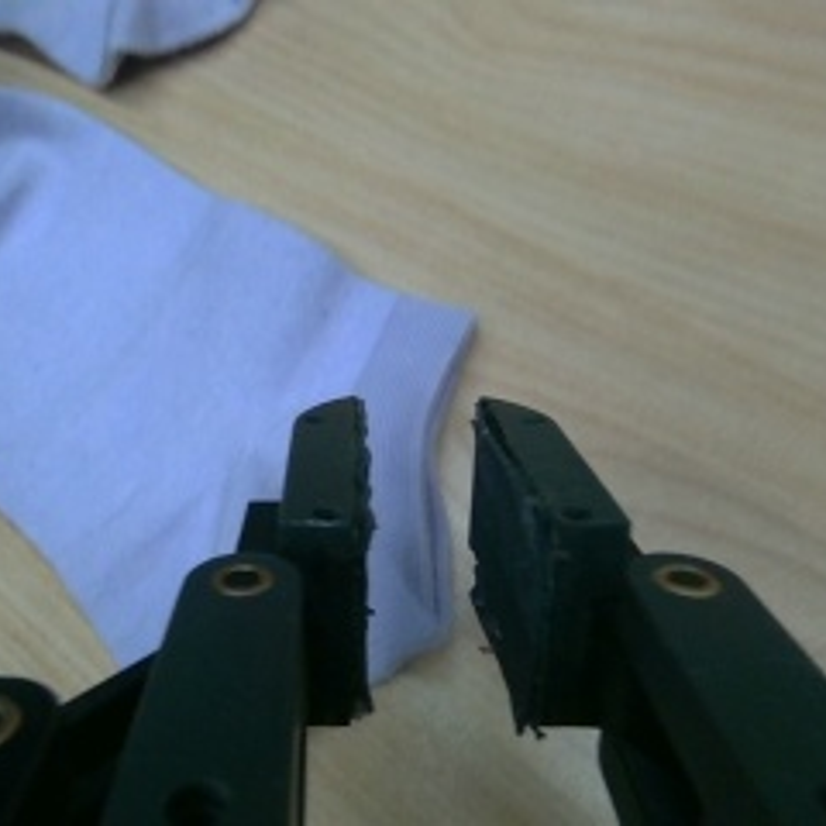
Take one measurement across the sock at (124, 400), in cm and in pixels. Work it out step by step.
True size: about 8.6 cm
Endpoints: (44, 556), (228, 202)
Size in pixels = sqrt((228 - 44)^2 + (556 - 202)^2) = 399 px
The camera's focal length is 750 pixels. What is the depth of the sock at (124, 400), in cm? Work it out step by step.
Distance = focal length * true size / size in pixels = 750 * 8.6 / 399 = 16.2 cm
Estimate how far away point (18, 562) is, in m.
0.142
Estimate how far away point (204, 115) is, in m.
0.191
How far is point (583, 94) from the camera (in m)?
0.176
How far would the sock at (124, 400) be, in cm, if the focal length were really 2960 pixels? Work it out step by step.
Distance = focal length * true size / size in pixels = 2960 * 8.6 / 399 = 63.8 cm
